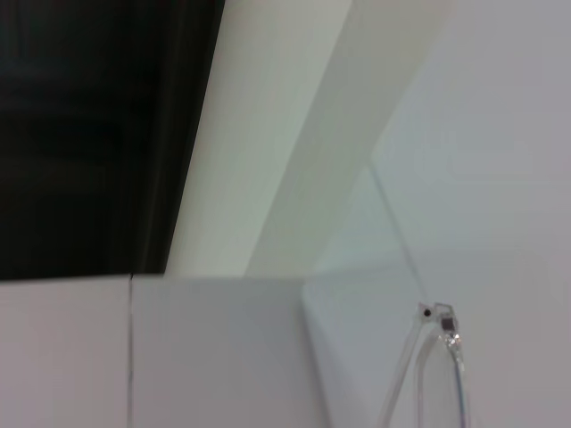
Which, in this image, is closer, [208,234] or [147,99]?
[208,234]

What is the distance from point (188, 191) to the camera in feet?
7.46

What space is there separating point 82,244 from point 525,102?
9.457ft

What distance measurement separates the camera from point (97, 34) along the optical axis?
232.5cm

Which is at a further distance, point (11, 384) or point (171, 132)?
point (171, 132)

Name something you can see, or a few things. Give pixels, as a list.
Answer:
- clear glasses [439, 358]

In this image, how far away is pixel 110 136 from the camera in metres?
2.64

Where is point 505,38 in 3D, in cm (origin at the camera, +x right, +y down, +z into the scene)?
(23.5, -19.4, 59.9)

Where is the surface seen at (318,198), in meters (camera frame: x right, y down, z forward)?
(0.054, -0.033, 1.054)

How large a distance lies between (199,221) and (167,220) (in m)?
0.63

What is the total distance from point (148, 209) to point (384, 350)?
202.8cm

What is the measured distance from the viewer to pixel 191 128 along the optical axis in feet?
7.55

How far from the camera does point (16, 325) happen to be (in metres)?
0.98

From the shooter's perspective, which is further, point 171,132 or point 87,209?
point 87,209

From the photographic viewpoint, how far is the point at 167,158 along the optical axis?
2356 mm

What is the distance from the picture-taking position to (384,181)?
32.51 inches

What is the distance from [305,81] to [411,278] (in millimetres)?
535

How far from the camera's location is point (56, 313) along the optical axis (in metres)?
1.01
